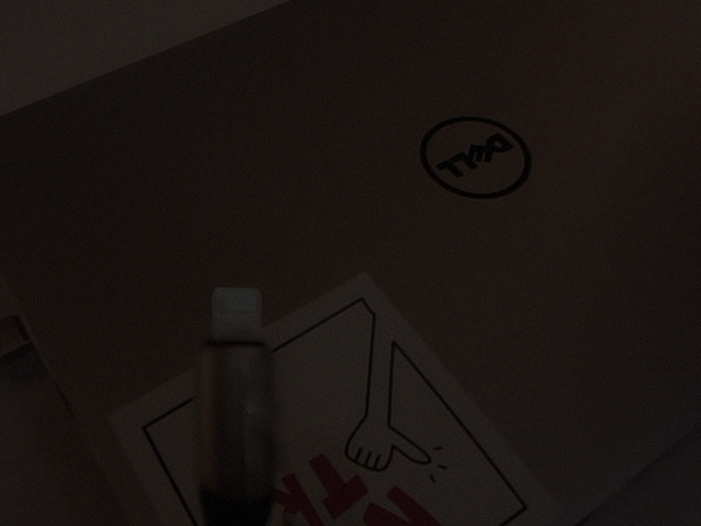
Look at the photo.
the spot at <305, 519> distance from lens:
17.9 cm
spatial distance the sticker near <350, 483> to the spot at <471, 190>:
11.2 cm
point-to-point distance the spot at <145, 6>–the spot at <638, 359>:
26.4 cm
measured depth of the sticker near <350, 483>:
18.5 cm
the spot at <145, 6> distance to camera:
32.5 cm
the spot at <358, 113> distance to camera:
26.3 cm
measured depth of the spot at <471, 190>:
24.5 cm
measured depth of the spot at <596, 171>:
25.3 cm
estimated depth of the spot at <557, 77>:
28.0 cm
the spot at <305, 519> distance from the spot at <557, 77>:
19.7 cm
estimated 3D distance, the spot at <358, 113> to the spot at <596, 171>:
8.9 cm
